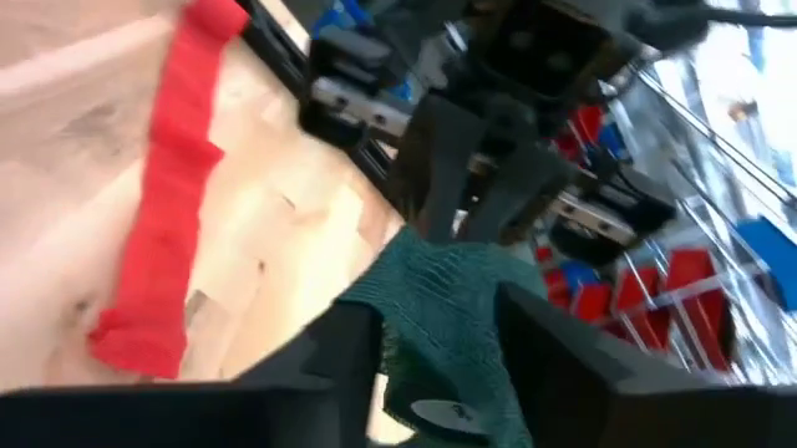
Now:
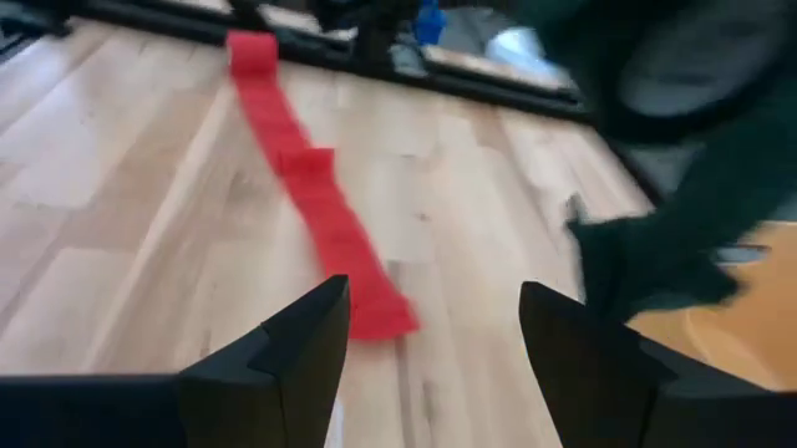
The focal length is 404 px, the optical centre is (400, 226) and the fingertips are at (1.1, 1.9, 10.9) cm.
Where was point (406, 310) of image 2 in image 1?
[177, 351]
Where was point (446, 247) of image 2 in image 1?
[262, 307]
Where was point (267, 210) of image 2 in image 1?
[108, 163]
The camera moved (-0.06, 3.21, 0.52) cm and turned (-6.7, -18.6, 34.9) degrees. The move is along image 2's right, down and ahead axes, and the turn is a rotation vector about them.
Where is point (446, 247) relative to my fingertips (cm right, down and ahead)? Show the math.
In image 1: (262, 307)
Lens distortion: small
Corrected for the turn = (262, 307) rotated by (6.7, 18.6, -34.9) degrees = (445, 282)
Shift in y = 282 - 247 = 35 px
Pixels from centre = 282 - 226 = 56 px
Depth = (focal length * move down - pixels from centre * move ahead) / shift = (404 * 3.21 - 56 * 0.52) / 35 = (1296.84 - 29.12) / 35 = 1267.72 / 35 = 36.2 cm
Right of the camera = (x - centre x) * depth / focal length = (446 - 400) * 36.2 / 404 = 4.1 cm
Down from the camera = (y - centre y) * depth / focal length = (247 - 226) * 36.2 / 404 = 1.9 cm
Offset = (right, down, depth) - fingertips = (4.1, 1.9, 36.2) - (1.1, 1.9, 10.9) = (3.0, 0.0, 25.3) cm
Between the fingers? no
